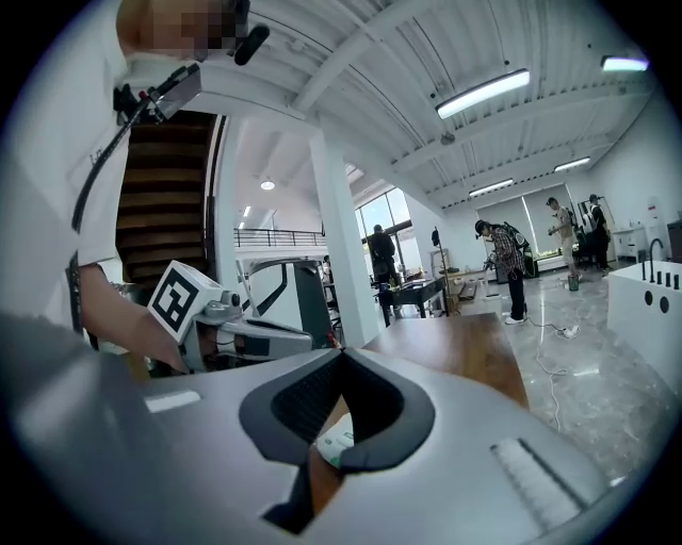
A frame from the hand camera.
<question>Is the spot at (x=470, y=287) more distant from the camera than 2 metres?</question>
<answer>yep</answer>
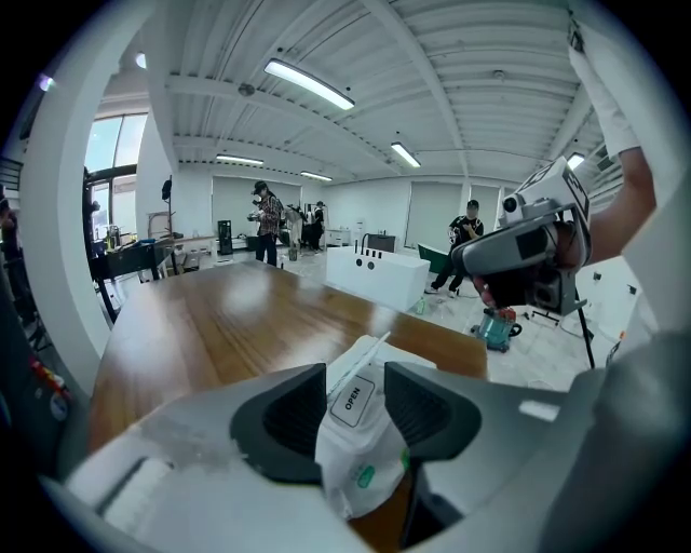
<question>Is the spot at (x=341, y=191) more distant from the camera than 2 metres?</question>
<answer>yep</answer>
